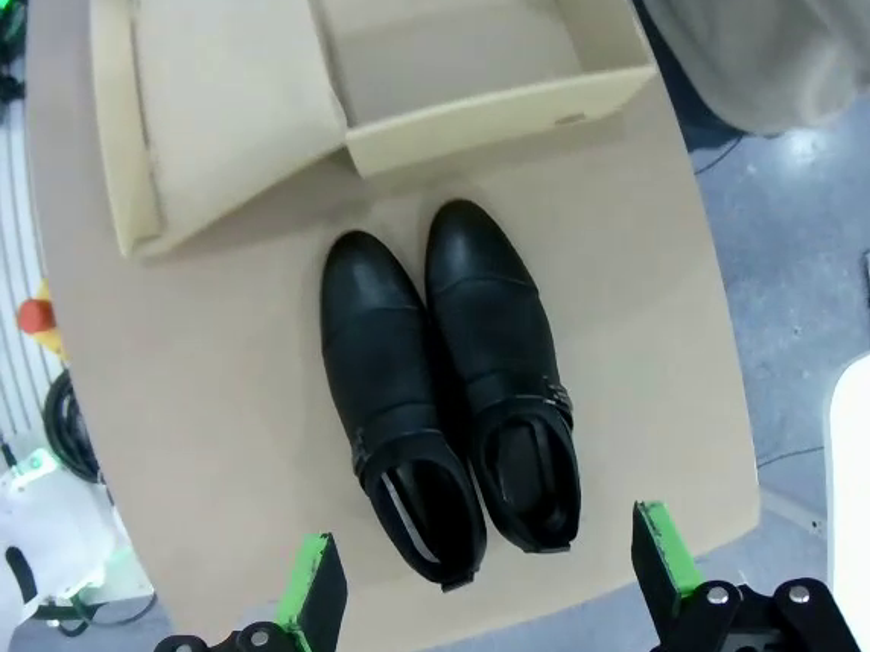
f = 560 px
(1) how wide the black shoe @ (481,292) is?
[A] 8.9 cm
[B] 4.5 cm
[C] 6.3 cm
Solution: C
